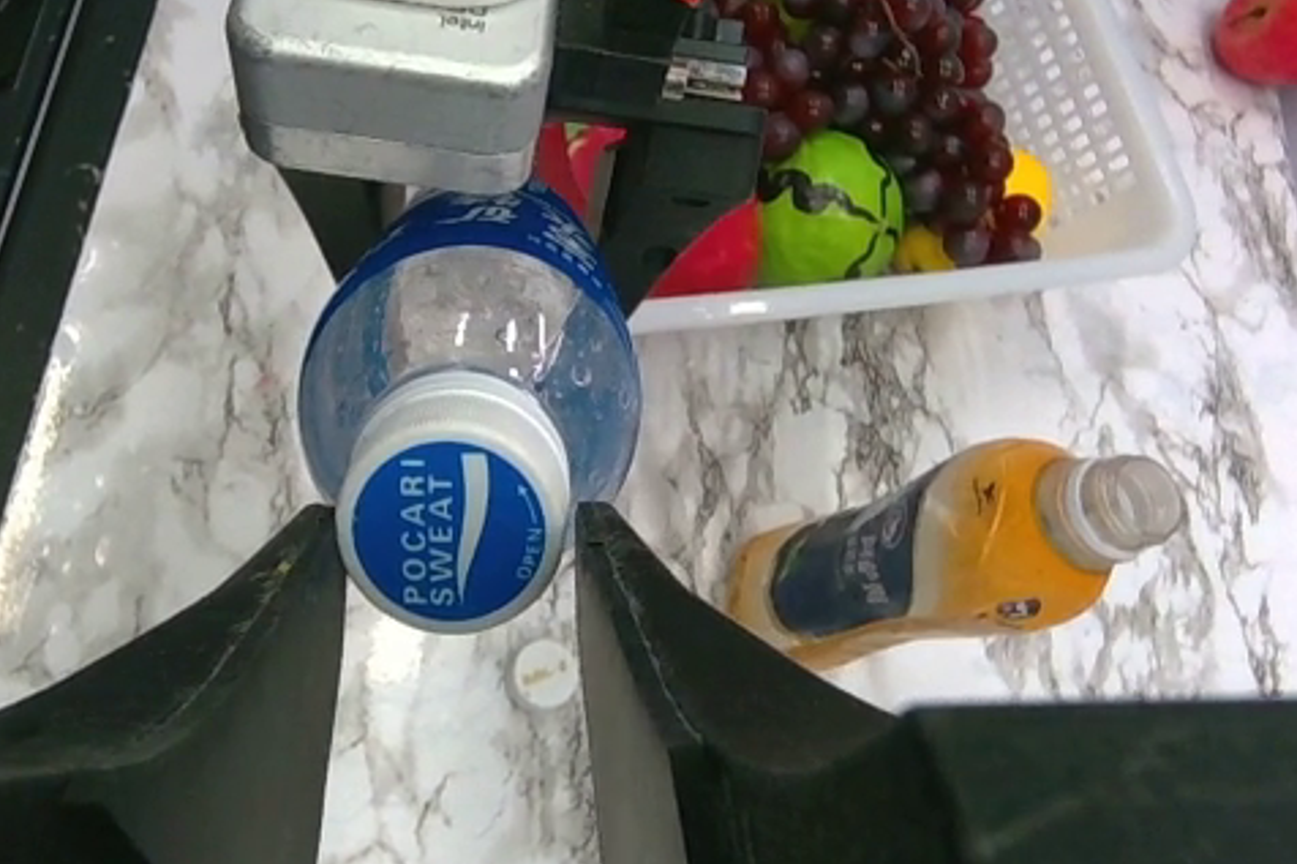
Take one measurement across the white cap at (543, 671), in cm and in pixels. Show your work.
Actual size ≈ 2.9 cm
Edges: (543, 639), (543, 710)
Size in pixels = 710 − 639 = 71 px
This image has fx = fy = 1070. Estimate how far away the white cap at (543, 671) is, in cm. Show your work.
Depth = focal length × actual size ÷ size in pixels = 1070 × 2.9 ÷ 71 = 43.7 cm
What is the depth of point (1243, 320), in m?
0.638
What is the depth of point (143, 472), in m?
0.452
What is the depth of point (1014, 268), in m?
0.467
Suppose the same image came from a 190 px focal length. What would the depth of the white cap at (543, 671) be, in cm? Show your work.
Depth = focal length × actual size ÷ size in pixels = 190 × 2.9 ÷ 71 = 7.8 cm
